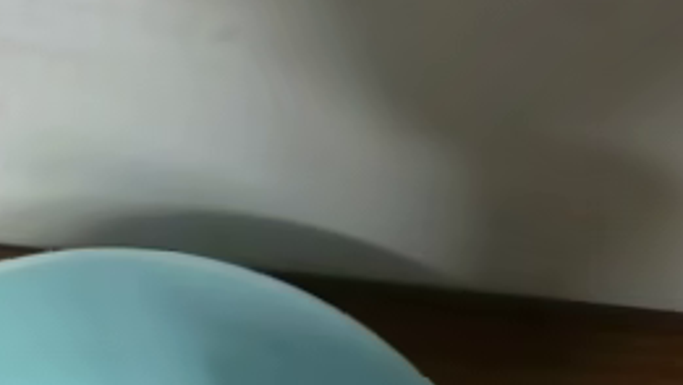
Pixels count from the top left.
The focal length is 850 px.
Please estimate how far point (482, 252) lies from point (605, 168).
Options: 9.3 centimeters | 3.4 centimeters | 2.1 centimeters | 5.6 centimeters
3.4 centimeters
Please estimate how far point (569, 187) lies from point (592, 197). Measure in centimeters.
0.6 centimeters
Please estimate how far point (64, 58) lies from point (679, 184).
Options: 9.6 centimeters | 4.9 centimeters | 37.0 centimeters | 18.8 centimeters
9.6 centimeters
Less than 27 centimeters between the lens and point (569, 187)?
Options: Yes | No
Yes
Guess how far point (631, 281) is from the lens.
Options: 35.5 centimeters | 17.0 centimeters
17.0 centimeters
